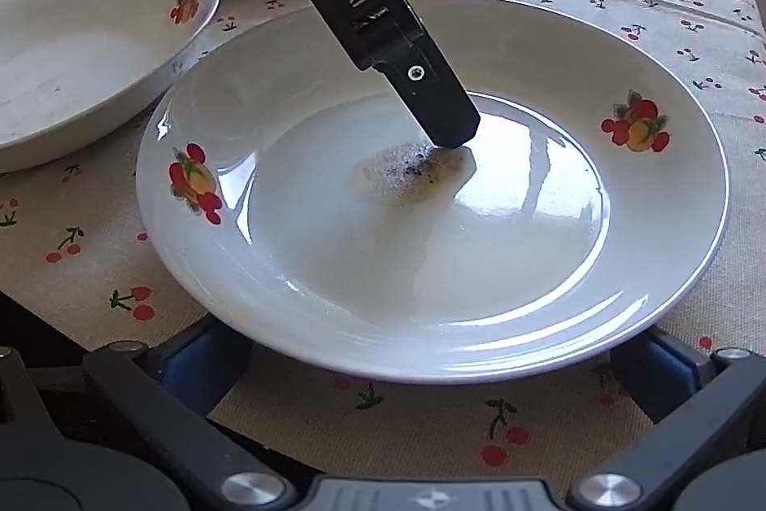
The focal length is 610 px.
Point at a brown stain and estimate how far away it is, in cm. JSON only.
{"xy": [414, 171], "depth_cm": 19.7}
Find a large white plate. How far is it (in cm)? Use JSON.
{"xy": [292, 193], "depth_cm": 19.0}
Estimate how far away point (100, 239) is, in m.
0.182
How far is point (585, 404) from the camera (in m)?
0.142
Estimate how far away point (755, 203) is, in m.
0.201
